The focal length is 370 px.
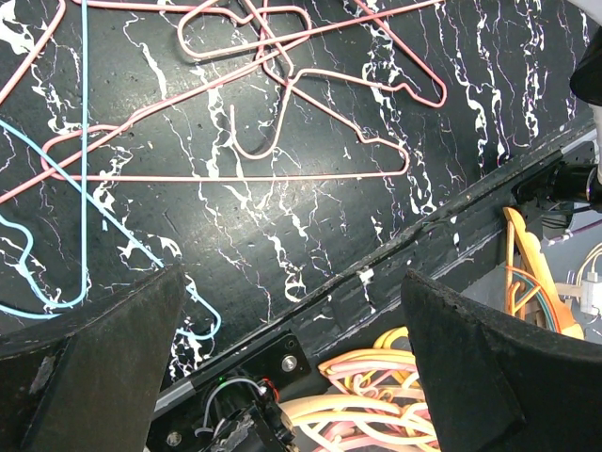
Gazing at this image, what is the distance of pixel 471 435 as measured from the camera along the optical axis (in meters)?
0.088

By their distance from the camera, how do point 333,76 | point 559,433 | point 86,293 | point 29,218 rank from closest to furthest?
point 559,433 → point 29,218 → point 86,293 → point 333,76

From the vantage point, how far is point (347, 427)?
49.2 cm

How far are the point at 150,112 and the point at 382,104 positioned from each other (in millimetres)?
267

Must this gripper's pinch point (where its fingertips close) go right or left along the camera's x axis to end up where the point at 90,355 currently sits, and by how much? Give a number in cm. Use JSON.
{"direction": "left", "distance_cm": 4.4}

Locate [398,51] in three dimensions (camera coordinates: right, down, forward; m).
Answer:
(0.127, -0.215, 0.446)

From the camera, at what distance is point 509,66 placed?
52.5cm

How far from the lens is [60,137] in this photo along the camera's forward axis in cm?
31.9

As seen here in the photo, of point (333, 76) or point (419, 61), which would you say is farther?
point (419, 61)

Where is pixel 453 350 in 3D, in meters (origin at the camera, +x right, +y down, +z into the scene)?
(0.043, 0.033, 0.098)

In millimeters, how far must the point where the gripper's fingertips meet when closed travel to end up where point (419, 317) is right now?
52

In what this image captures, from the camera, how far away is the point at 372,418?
45.5 centimetres

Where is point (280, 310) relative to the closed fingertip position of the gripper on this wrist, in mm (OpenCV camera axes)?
(-14, 78, 290)

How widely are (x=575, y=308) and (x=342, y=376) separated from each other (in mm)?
517

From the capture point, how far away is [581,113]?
2.005ft

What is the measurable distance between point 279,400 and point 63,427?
422 mm

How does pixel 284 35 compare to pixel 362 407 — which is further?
pixel 362 407

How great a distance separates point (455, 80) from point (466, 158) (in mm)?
107

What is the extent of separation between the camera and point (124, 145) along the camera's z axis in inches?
13.45

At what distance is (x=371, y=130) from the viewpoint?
448 mm

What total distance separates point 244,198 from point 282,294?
12.3 centimetres

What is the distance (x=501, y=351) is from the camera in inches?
2.97

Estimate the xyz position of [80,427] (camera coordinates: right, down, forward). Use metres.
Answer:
(-0.047, 0.043, 0.079)

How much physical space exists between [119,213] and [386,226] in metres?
0.315

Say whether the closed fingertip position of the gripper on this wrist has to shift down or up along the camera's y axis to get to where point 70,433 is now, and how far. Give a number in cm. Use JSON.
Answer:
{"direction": "down", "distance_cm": 2.4}

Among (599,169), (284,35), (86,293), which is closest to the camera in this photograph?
(86,293)

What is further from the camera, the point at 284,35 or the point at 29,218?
the point at 284,35
